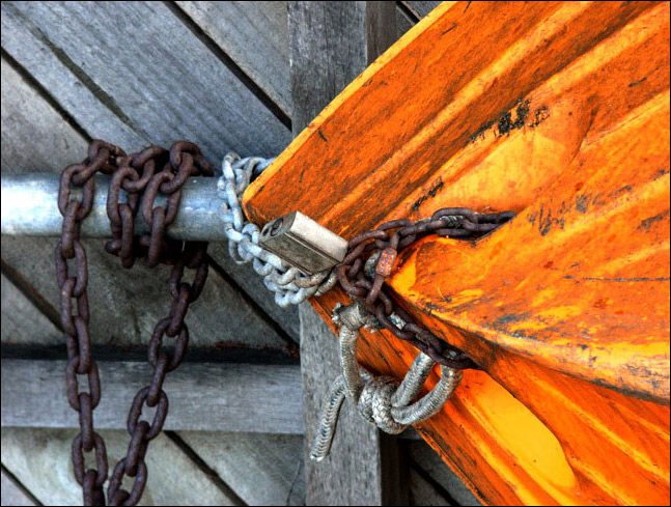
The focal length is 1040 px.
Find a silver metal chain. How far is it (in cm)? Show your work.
Pixel: (251, 233)
Edges: (222, 161), (299, 303)
Apparent size = sqrt((299 - 222)**2 + (303 - 161)**2) = 162 px
True size ~ 11.9 cm
Distance from the camera = focal length * true size / apparent size = 1040 * 11.9 / 162 = 76.4 cm
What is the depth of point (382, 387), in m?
0.733
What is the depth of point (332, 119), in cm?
67.4
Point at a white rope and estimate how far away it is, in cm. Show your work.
Pixel: (379, 389)
Edges: (333, 385), (451, 391)
Apparent size = sqrt((451 - 333)**2 + (391 - 385)**2) = 118 px
True size ~ 8.2 cm
Distance from the camera = focal length * true size / apparent size = 1040 * 8.2 / 118 = 72.3 cm
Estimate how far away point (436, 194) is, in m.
0.694
